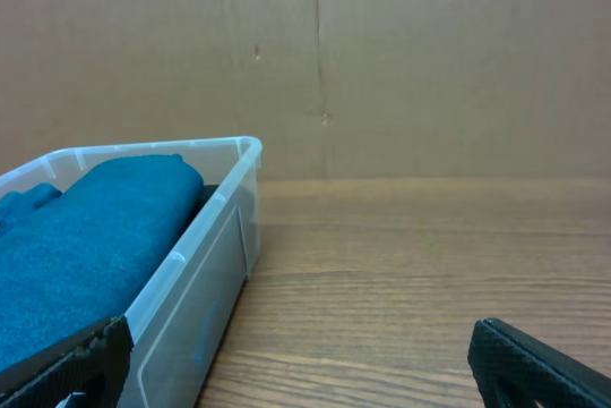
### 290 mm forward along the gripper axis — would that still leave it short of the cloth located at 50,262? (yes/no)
No

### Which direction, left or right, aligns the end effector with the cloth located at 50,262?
Left

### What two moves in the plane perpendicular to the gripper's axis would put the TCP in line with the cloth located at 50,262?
160 mm left, then 60 mm down

